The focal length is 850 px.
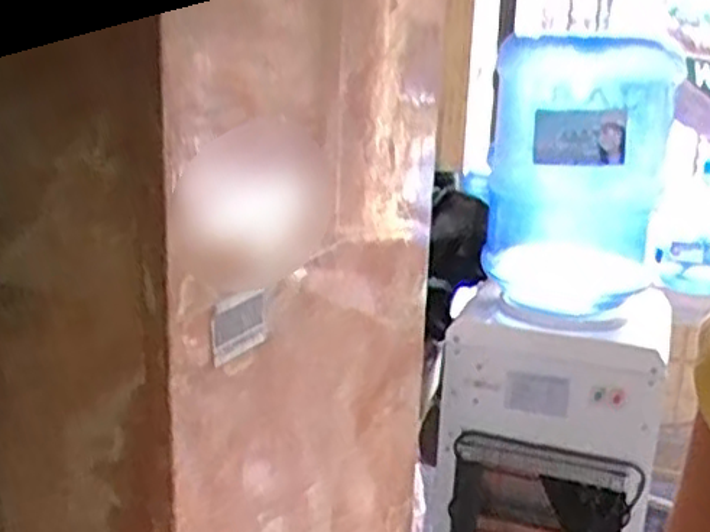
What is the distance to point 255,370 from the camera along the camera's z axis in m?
0.551

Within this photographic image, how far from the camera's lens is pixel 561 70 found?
1.323 meters

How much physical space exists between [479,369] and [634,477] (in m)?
0.263

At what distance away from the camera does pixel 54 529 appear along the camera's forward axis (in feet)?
1.790

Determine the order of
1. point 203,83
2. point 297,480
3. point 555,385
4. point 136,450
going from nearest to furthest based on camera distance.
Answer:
1. point 203,83
2. point 136,450
3. point 297,480
4. point 555,385

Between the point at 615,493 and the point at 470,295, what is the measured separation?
401 millimetres

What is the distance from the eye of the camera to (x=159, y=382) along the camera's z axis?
1.529 feet

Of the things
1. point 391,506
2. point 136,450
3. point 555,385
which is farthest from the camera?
point 555,385

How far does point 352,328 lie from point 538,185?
0.706 metres

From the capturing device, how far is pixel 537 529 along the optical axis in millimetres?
1293

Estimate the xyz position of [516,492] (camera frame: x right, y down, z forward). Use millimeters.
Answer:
(241, 337, 1271)

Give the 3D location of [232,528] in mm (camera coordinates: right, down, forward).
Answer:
(-79, 169, 550)

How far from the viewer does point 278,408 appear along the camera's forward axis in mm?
592

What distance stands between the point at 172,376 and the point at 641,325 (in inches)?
36.50

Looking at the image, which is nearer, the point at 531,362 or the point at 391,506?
the point at 391,506

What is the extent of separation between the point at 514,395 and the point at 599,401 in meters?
0.120

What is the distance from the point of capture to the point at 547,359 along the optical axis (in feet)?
4.067

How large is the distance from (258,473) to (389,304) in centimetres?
22.7

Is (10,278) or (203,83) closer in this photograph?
(203,83)

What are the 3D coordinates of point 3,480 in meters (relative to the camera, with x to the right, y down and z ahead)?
(-0.229, 0.140, 0.559)

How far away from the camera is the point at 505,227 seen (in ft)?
4.269

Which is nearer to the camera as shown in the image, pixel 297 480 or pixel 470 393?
pixel 297 480

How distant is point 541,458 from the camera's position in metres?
1.240
